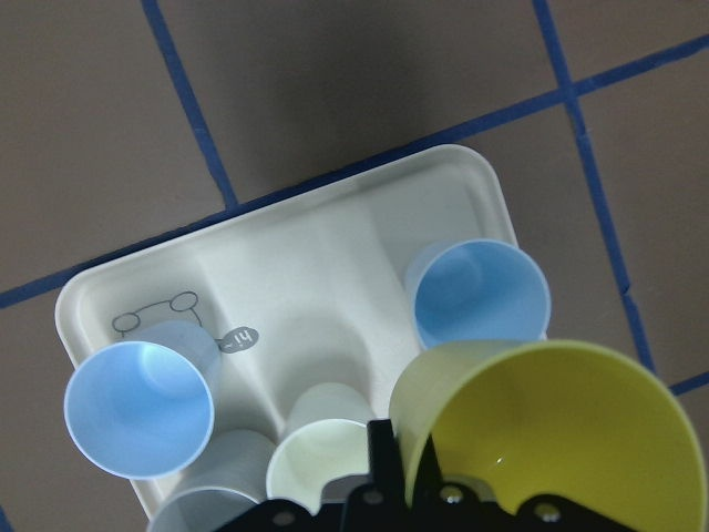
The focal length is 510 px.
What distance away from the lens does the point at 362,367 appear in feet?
1.165

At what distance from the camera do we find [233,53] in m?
0.326

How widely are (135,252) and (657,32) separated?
0.380 m

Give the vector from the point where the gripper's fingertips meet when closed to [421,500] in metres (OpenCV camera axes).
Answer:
(0.002, -0.006, -0.046)

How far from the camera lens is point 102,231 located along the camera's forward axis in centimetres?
33.5

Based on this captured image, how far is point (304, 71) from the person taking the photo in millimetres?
331

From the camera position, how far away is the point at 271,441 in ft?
1.171

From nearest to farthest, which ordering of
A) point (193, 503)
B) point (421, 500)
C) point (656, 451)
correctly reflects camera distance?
point (421, 500) → point (656, 451) → point (193, 503)

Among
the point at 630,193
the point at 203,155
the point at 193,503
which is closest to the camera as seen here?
the point at 193,503

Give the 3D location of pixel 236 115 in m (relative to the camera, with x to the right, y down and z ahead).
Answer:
(-0.078, -0.098, 0.332)

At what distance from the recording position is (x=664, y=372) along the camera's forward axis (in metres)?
0.386

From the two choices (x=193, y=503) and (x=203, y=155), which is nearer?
(x=193, y=503)

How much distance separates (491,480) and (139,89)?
0.300 metres

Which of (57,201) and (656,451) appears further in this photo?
(57,201)

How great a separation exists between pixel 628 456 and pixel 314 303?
0.223 m

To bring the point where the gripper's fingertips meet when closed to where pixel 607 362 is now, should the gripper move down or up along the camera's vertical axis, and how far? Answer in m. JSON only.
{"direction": "up", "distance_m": 0.029}

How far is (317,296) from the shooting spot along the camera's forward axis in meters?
0.349

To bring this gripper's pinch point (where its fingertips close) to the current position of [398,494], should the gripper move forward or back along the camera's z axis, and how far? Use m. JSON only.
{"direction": "back", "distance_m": 0.045}

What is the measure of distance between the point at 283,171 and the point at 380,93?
82 millimetres

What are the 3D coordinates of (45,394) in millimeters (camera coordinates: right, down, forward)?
(-209, 85, 344)

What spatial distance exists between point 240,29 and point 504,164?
0.193 m

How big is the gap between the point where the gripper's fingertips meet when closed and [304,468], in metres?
0.155

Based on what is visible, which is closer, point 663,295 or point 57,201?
point 57,201

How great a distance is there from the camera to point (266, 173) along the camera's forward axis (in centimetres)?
33.9

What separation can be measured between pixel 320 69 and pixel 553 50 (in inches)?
6.13

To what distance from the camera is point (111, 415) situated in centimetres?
28.4

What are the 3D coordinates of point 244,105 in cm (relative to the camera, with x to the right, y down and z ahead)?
(-7.3, -10.5, 33.1)
